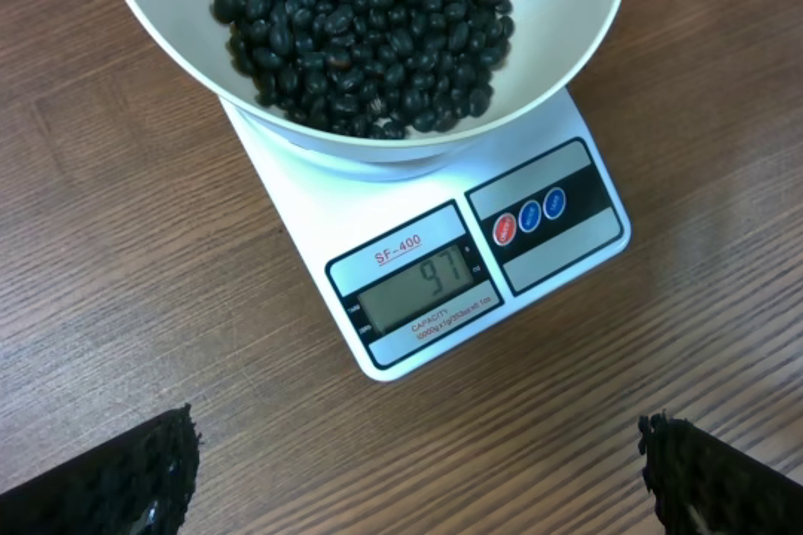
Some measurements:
| L/R offset from the gripper to the scale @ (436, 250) | 0.2 centimetres right |
| claw alignment to the bowl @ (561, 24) | 4.9 centimetres right / 7.5 centimetres up |
| the scale z-depth | 22.5 centimetres |
| forward fingertip travel left to the bowl | 13.4 centimetres |
